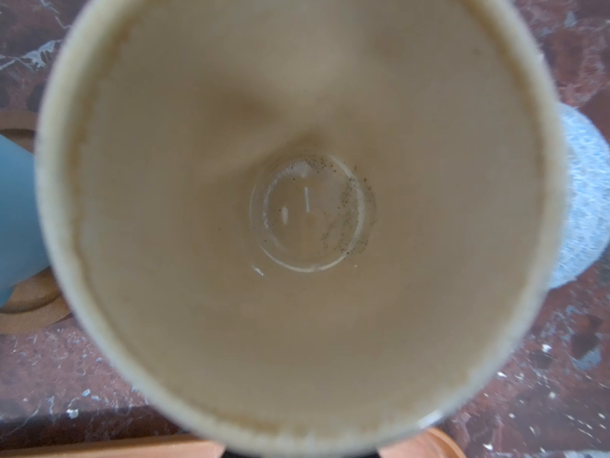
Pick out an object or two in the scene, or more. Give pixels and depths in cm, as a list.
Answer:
- brown wooden rimmed coaster (32, 304): 13.4 cm

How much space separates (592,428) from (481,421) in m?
0.064

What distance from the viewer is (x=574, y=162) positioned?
146 millimetres

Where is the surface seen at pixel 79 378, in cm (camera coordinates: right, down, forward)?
(-12.6, 7.8, 14.3)

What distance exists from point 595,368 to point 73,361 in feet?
0.973

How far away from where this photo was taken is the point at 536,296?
4.0 centimetres

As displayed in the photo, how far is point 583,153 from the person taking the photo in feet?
0.480

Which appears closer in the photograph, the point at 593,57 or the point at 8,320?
the point at 8,320

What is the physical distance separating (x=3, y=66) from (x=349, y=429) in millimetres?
242

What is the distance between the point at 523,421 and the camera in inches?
5.81

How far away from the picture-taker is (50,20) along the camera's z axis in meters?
0.149

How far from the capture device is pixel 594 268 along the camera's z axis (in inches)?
5.95

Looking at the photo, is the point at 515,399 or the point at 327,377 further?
the point at 515,399

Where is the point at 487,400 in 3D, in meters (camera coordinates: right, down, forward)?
(0.103, 0.091, 0.147)

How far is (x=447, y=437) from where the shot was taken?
0.434 feet

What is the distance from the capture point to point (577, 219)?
0.477 feet

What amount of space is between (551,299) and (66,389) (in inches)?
10.99

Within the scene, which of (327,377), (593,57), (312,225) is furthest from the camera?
(593,57)
